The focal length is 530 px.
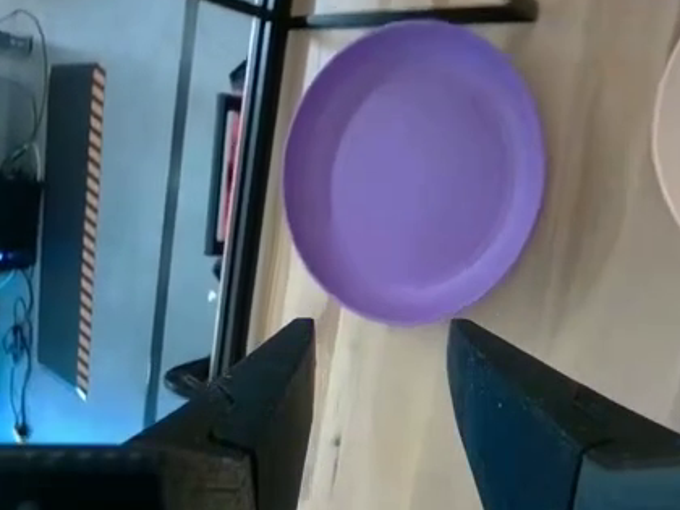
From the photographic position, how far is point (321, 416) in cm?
42.8

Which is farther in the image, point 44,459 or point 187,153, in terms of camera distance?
point 187,153

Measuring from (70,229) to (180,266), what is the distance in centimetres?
81.3

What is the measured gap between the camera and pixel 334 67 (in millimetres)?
371

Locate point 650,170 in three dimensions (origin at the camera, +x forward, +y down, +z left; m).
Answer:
(0.279, -0.045, -0.166)

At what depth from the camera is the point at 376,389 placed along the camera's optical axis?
1.288 ft

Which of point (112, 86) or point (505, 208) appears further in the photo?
point (112, 86)

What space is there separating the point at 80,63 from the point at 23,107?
0.640 m

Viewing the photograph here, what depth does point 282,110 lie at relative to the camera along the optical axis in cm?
43.6

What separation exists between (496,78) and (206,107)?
5.473 ft

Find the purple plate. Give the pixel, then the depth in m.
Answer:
[416,167], 0.360 m

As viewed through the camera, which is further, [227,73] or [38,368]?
[38,368]

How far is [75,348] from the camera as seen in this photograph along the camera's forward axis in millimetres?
2422

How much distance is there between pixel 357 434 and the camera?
1.333 ft

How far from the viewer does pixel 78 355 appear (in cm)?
240.5

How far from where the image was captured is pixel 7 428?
116.87 inches

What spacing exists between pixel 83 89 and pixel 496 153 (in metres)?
2.386

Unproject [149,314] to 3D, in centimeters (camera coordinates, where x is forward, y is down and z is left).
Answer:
(207.2, 23.7, 75.3)
